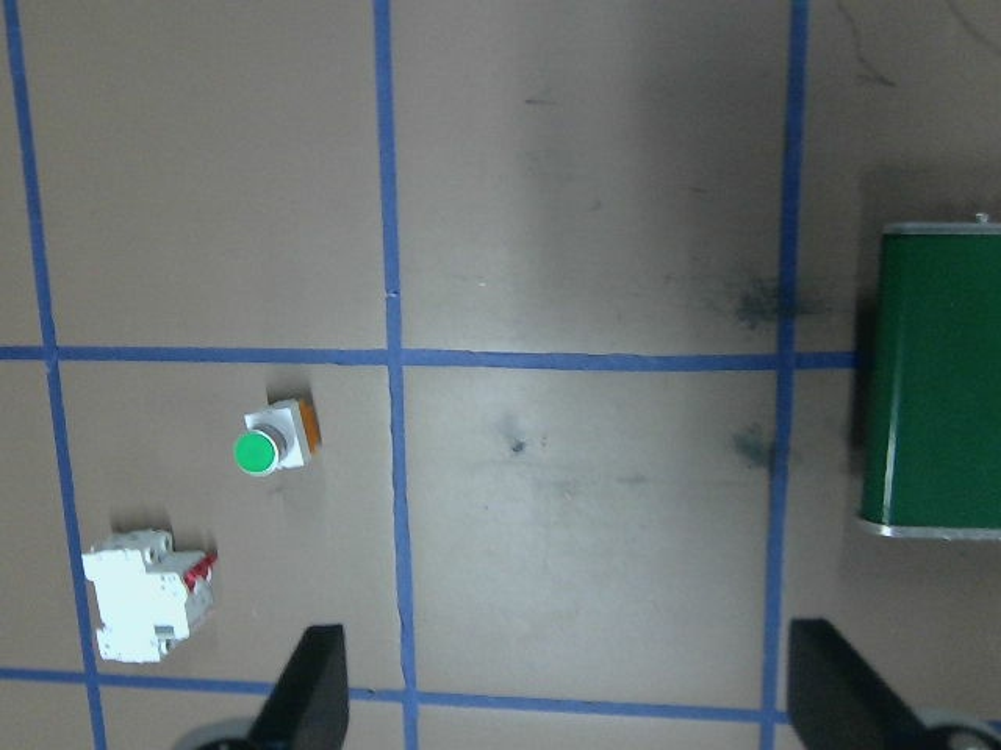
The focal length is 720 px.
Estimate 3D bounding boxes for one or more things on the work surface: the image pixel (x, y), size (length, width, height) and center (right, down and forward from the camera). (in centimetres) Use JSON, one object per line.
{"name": "white circuit breaker", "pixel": [152, 597], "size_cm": [8.0, 7.1, 4.2], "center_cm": [-23.2, 14.7, 49.3]}

